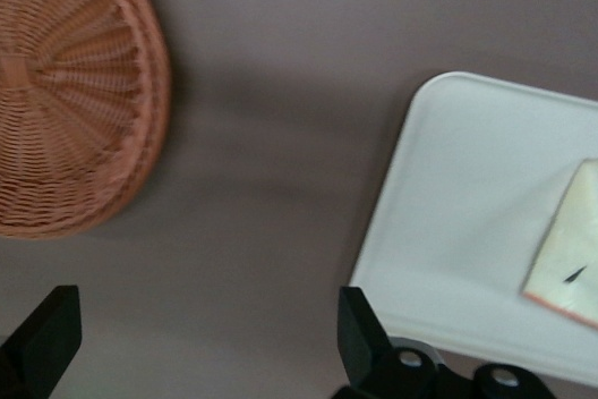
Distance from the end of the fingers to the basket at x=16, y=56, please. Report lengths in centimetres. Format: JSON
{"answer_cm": 32.5}
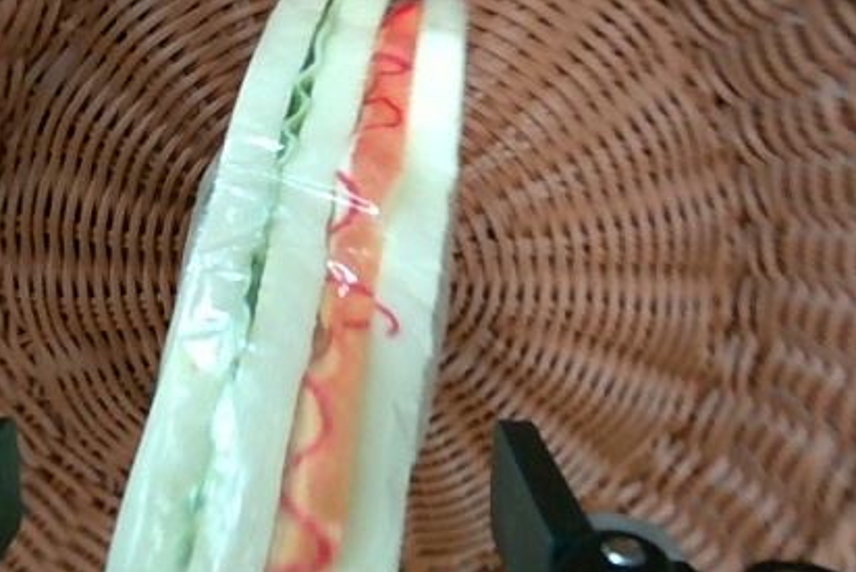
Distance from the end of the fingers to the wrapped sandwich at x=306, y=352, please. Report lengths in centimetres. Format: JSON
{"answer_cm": 2.7}
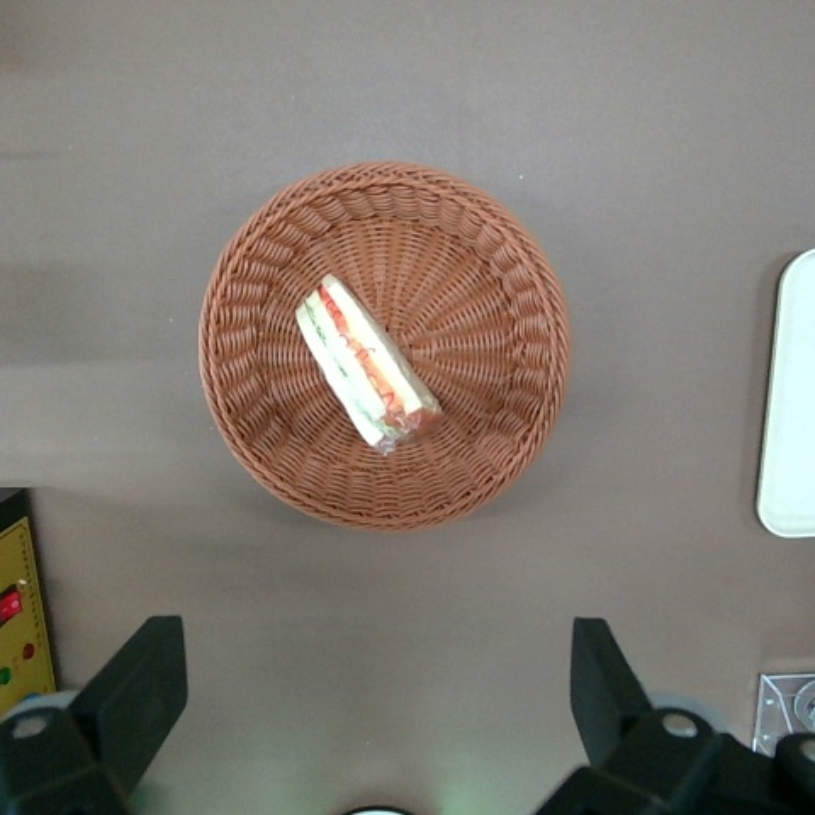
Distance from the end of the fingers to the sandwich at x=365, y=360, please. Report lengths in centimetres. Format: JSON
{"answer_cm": 33.3}
